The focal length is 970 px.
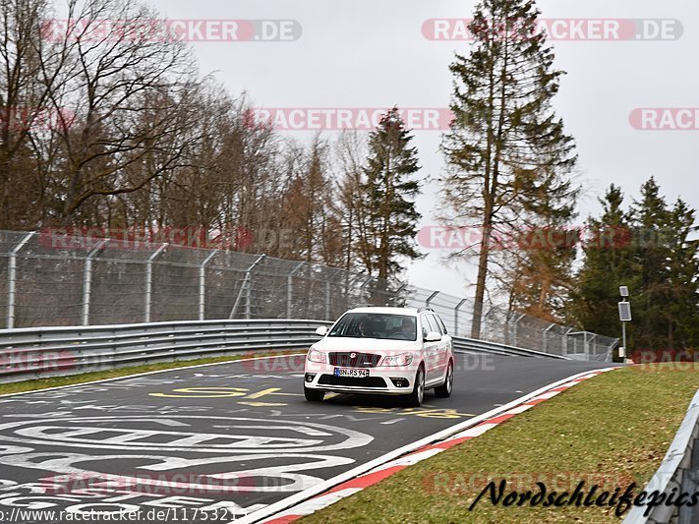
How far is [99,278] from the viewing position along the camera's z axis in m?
19.8

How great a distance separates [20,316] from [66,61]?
17.6 meters

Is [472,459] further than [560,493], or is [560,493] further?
[472,459]

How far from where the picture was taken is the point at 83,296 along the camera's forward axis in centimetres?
1927

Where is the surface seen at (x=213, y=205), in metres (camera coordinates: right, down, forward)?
(-6.13, -2.53, 44.12)

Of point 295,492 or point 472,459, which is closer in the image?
point 295,492

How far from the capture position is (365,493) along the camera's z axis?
7214 millimetres

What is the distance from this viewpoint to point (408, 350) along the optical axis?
13.7 m

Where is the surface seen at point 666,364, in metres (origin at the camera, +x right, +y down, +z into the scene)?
(8.35, 2.70, 25.53)

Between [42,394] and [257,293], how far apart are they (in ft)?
38.8

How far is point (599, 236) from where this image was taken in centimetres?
7193

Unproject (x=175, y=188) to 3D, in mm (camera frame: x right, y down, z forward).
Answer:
(-7893, -3346, 44303)

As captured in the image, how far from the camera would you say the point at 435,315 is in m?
16.4

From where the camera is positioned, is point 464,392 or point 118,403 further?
point 464,392

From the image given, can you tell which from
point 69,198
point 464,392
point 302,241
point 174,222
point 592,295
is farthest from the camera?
point 592,295

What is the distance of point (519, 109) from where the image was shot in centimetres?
4524

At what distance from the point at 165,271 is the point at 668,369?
11854mm

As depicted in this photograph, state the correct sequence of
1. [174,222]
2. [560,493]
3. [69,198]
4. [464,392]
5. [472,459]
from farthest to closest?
[174,222] > [69,198] > [464,392] > [472,459] > [560,493]

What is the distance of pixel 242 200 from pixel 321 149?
11.5 metres

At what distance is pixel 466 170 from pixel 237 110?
41.2 ft

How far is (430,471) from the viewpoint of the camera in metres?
8.09

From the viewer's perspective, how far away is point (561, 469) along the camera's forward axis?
8.07 metres

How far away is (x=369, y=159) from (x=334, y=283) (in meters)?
30.4
